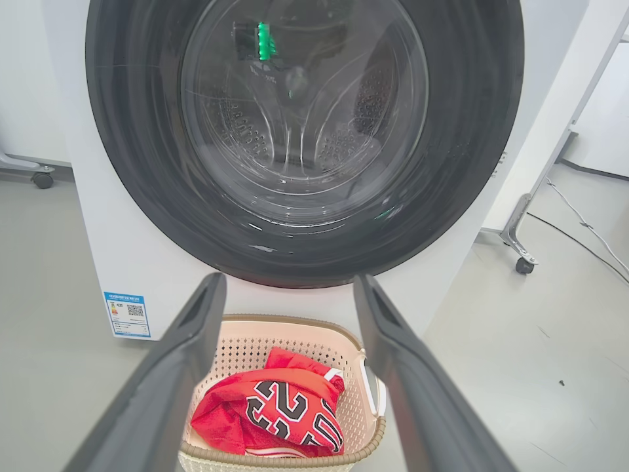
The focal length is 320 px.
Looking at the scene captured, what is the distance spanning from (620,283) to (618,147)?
7.232ft

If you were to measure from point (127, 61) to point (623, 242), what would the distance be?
2.043 metres

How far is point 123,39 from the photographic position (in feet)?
1.057

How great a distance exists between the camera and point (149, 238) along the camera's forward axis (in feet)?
1.551

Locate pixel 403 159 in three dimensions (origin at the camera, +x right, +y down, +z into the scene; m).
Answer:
(0.117, -0.099, 0.432)

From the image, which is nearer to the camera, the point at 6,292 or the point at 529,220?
the point at 6,292

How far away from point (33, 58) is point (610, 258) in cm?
211.3

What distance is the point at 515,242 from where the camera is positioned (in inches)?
45.44

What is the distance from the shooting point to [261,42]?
37.8cm

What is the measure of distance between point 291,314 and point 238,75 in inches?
14.89

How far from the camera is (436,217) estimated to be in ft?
1.425

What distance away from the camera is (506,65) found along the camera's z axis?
340 millimetres

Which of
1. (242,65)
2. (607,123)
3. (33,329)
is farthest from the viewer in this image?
(607,123)

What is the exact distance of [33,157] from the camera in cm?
97.3

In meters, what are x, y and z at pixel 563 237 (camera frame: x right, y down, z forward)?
(1.080, 0.008, 1.455)

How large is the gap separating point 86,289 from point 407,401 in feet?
2.706

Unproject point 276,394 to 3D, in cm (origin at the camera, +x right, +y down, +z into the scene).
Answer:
(-5.4, 22.3, 45.9)

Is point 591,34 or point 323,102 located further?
point 591,34

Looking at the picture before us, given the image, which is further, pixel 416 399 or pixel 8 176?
pixel 8 176

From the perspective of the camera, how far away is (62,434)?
453mm

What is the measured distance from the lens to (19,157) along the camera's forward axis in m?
0.970

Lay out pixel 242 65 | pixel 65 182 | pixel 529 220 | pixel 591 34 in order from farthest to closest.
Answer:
pixel 529 220 > pixel 65 182 > pixel 591 34 > pixel 242 65

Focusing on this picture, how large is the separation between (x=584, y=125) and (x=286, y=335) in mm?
3184
